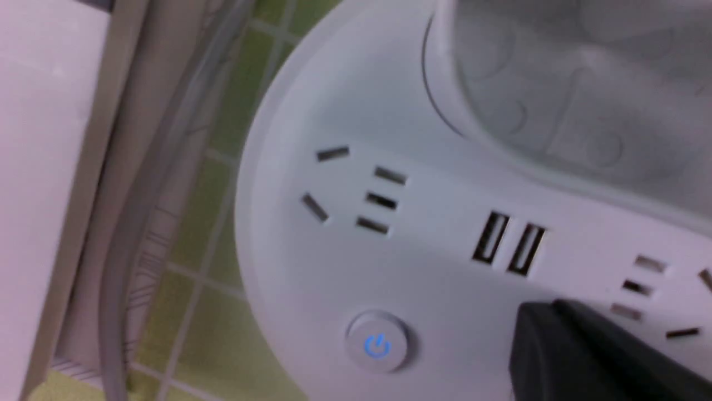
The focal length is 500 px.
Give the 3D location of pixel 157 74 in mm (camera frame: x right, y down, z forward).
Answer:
(-57, -37, 139)

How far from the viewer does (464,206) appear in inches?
4.61

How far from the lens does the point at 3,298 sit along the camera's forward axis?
0.397ft

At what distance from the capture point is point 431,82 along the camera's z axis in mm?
111

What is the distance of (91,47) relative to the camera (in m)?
0.107

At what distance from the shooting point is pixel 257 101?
145 millimetres

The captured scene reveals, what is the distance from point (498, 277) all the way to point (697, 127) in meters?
0.054

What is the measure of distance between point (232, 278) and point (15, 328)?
5.7 cm

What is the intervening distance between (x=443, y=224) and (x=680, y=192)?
53 millimetres

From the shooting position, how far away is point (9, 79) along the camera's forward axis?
4.29 inches

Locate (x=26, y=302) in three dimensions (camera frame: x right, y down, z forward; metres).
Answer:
(-0.081, 0.022, 0.122)

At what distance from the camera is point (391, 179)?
0.117 meters

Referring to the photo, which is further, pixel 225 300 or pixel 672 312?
pixel 225 300

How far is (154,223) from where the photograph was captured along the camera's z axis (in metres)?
0.153

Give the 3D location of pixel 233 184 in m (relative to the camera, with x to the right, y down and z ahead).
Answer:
(-0.040, -0.008, 0.152)

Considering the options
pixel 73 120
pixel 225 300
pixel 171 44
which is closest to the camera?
pixel 73 120

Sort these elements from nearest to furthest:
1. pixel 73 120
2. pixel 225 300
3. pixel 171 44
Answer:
pixel 73 120
pixel 171 44
pixel 225 300

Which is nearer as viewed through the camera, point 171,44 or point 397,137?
point 397,137

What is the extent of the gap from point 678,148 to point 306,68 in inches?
3.32

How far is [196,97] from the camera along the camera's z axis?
0.469 feet

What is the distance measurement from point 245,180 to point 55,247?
0.152 ft

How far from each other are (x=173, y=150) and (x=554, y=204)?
0.344 ft

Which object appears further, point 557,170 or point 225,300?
point 225,300
